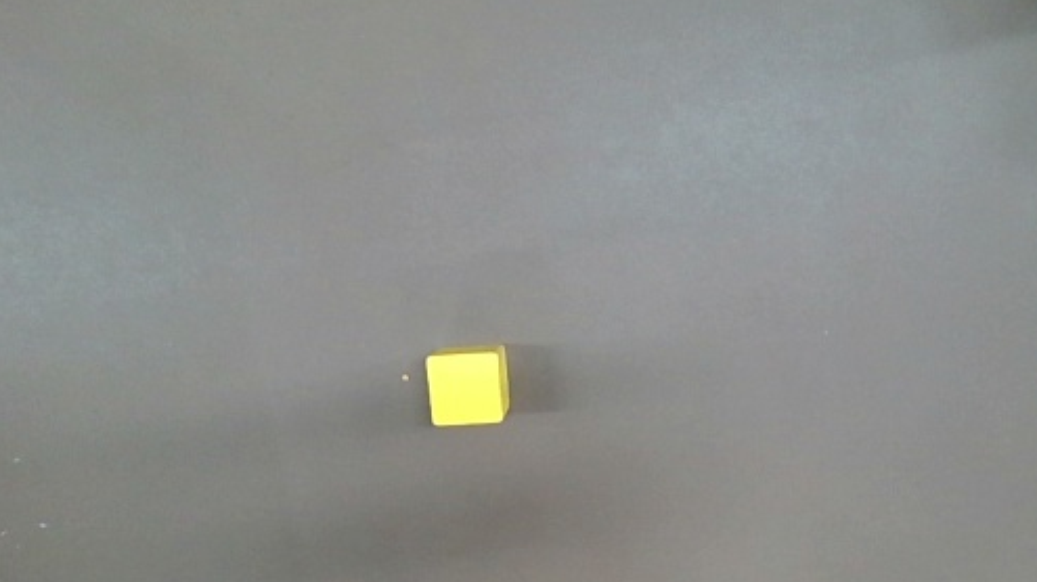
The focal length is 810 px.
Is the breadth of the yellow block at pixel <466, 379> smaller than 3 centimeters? No.
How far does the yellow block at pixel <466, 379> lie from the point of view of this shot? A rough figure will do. About 55 centimeters.
